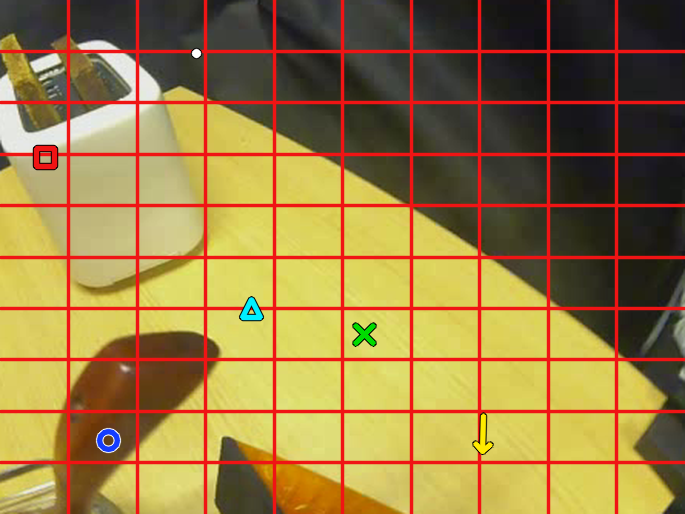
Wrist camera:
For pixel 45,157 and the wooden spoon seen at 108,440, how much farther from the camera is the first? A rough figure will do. roughly 16 cm
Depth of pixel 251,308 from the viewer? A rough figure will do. roughly 35 cm
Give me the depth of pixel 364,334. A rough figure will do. roughly 33 cm
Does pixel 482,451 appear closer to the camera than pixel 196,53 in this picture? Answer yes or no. yes
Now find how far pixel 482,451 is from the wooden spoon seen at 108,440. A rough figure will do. roughly 24 cm
